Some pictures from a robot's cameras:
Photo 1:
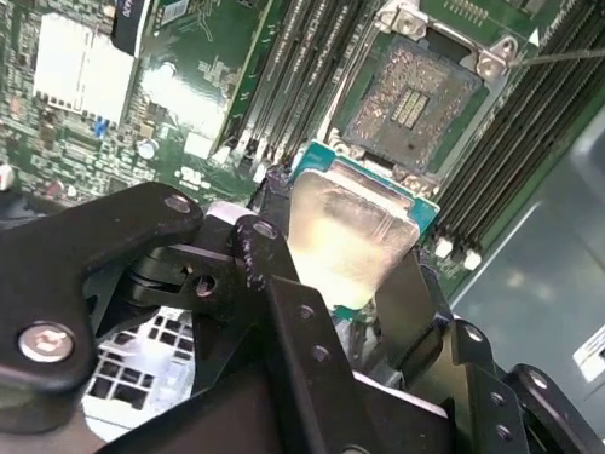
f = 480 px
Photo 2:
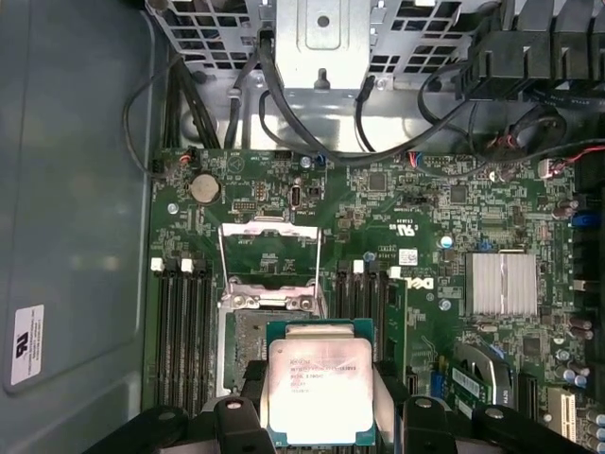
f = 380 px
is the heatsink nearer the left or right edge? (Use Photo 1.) left
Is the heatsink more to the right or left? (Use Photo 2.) right
